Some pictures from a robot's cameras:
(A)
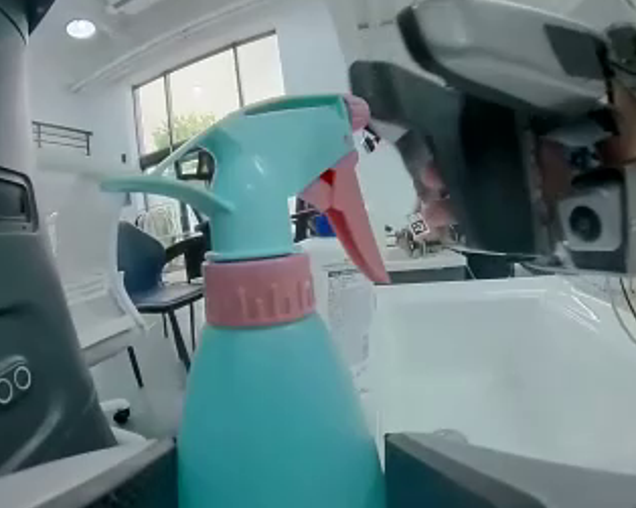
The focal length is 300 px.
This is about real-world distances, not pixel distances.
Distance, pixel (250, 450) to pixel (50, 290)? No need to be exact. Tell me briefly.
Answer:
The distance is about 12 in.
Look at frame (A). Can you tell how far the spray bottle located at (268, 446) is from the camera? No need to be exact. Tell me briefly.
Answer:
About 3 in from the camera.
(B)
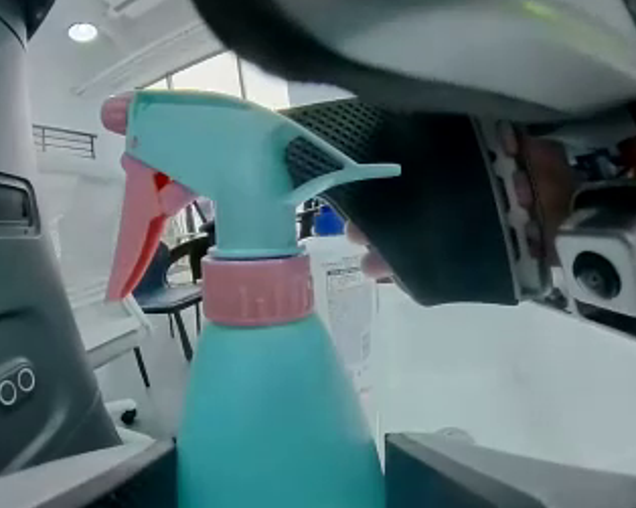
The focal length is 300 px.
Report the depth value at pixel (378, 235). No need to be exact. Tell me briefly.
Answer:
Depth: 4 in.
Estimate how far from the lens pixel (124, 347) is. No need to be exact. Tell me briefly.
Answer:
Around 29 in.
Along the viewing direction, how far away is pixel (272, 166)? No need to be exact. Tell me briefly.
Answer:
Looks like 3 in.
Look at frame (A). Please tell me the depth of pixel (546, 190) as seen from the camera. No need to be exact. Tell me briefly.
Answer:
It's roughly 6 in from the lens.
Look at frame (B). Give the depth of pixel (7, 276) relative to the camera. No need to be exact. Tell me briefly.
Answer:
Its depth is about 7 in.
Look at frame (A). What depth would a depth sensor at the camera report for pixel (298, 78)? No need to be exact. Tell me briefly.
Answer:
About 183 in.
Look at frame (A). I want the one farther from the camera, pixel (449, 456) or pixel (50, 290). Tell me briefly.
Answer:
That's pixel (50, 290).
